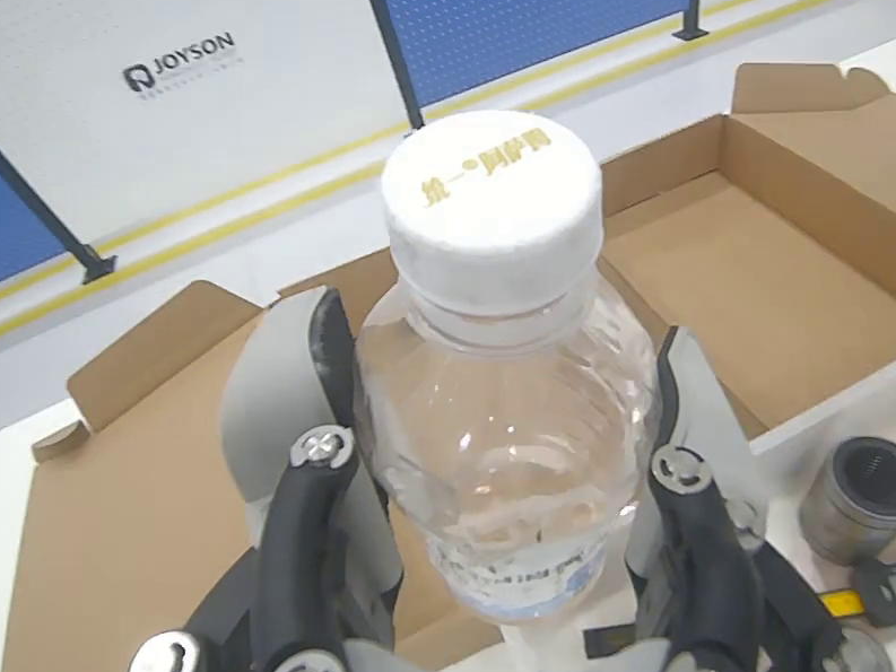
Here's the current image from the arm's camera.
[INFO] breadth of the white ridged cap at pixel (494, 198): 3 centimetres.
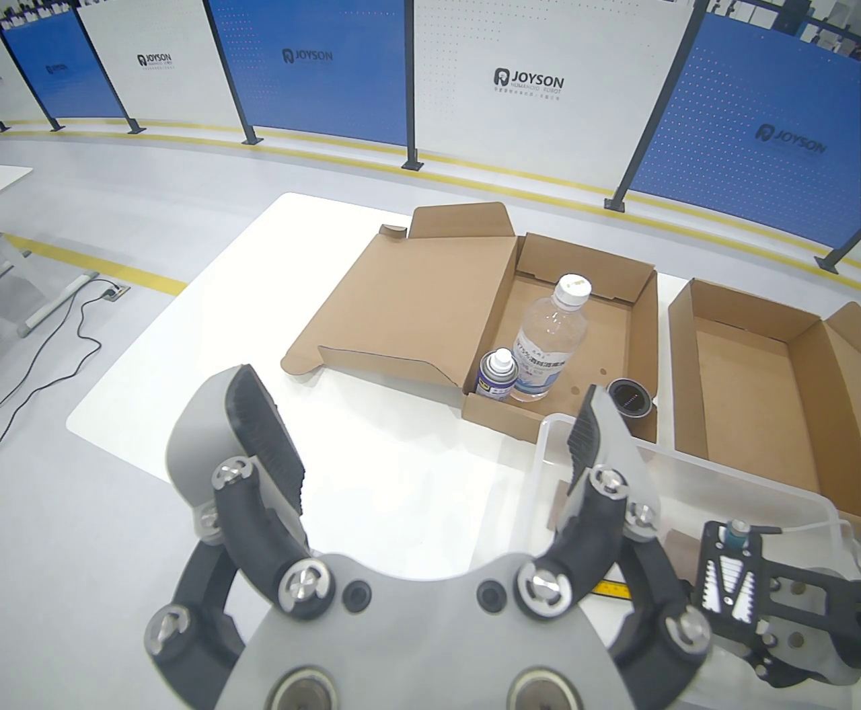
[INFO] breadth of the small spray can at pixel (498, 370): 4 centimetres.
